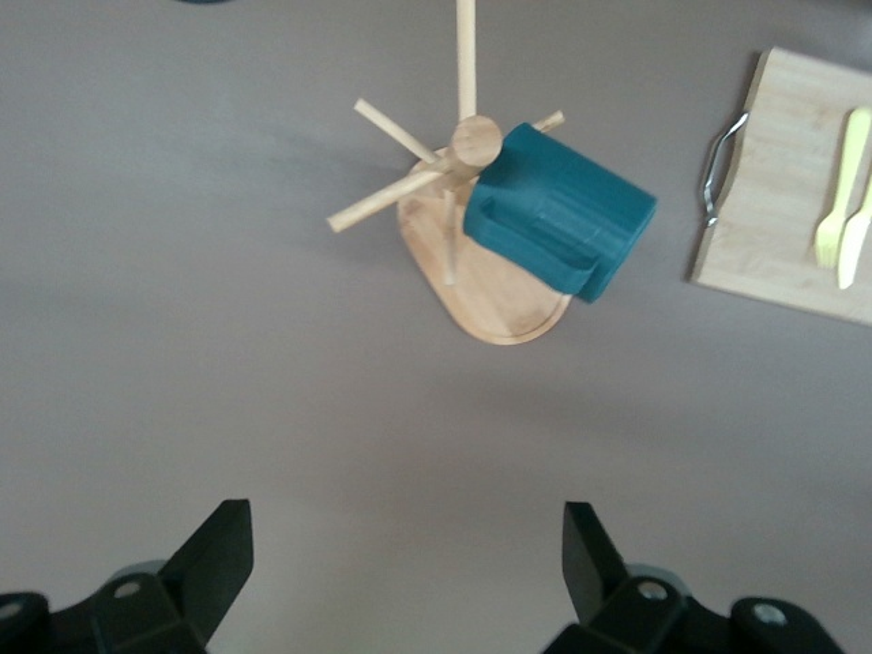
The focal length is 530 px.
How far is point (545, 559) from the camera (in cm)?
62.7
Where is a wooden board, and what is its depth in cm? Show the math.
Pixel: (758, 252)
Edge pixels: (780, 304), (840, 66)
Size in the image = sqrt((840 - 780)^2 + (304 - 66)^2) = 245 px
Physical size ≈ 24.0 cm
Depth = focal length * physical size / size in the image = 530 * 24.0 / 245 = 51.9 cm
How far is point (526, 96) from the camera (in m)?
0.528
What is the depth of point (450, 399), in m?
0.584
